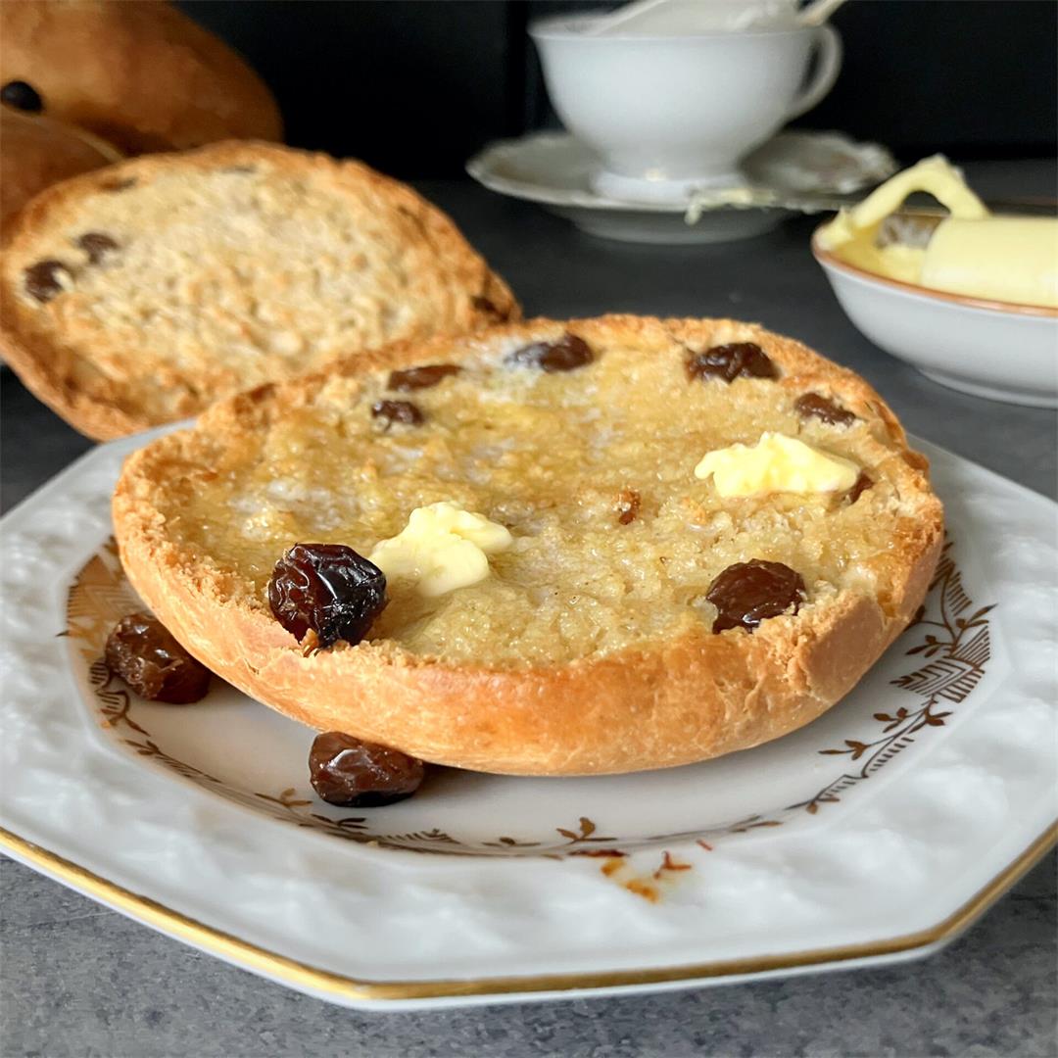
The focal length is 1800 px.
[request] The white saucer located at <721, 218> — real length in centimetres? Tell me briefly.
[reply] I make the white saucer located at <721, 218> about 12.6 cm.
